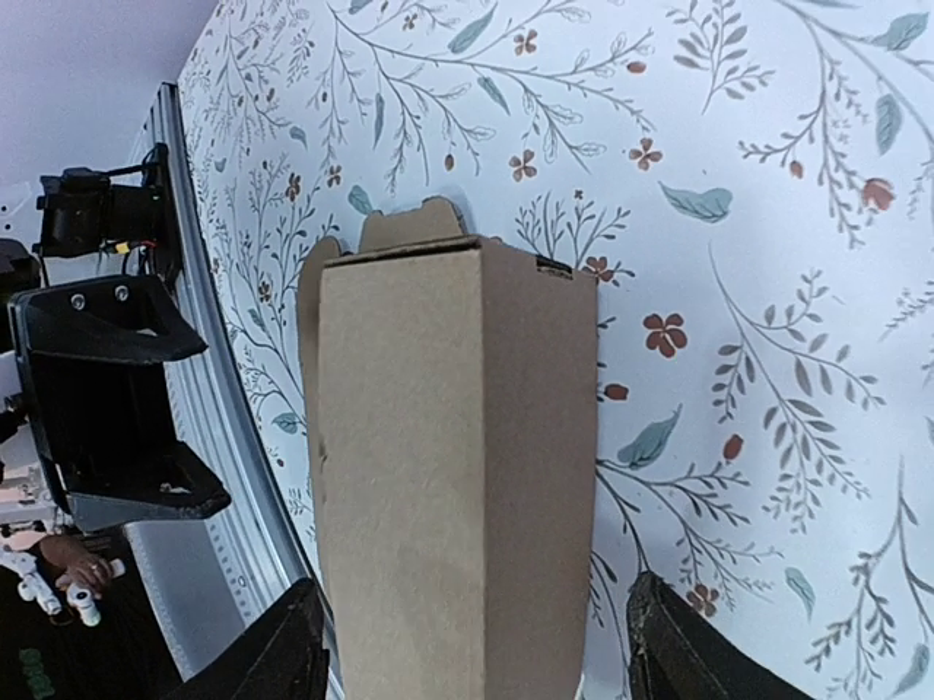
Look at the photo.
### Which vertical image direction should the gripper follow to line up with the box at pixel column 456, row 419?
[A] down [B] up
[B] up

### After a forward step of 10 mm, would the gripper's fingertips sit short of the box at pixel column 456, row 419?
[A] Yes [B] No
[A] Yes

